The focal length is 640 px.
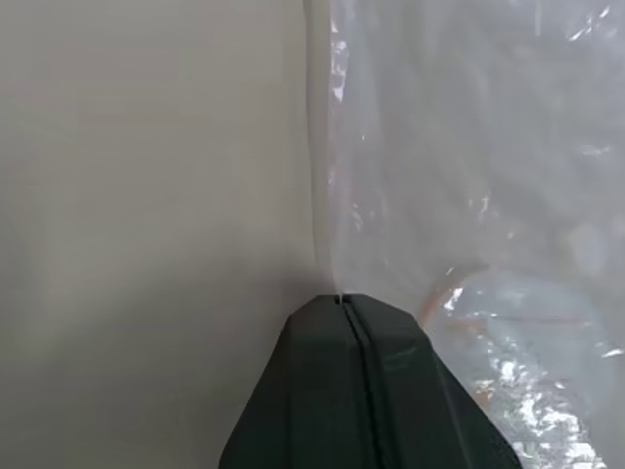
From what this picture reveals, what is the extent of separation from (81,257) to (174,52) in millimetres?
35

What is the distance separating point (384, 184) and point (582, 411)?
0.180ft

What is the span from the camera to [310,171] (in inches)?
4.13

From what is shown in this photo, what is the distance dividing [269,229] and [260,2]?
3.8cm

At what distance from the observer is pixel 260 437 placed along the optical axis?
62 mm

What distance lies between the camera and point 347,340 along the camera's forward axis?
0.240 feet

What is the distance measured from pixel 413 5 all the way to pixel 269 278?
0.054m

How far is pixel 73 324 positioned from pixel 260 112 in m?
0.044

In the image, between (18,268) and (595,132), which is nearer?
(18,268)

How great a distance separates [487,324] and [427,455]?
0.174ft

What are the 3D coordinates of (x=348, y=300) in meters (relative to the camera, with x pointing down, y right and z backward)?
(0.009, 0.005, -0.084)

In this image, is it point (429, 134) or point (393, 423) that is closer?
point (393, 423)

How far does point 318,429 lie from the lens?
6.3 cm

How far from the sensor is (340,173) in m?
0.106

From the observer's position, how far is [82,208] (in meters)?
0.089

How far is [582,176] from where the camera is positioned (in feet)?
0.412

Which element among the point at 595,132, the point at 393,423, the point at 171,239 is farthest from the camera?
the point at 595,132

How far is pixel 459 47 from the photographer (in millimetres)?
117

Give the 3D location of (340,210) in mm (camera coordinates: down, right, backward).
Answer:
(-4, 4, -105)

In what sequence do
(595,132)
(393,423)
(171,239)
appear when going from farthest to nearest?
(595,132) → (171,239) → (393,423)

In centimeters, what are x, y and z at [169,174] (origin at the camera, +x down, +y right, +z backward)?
(-0.9, -2.2, -9.5)

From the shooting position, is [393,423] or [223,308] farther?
[223,308]

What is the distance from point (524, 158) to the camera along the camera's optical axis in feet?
0.390
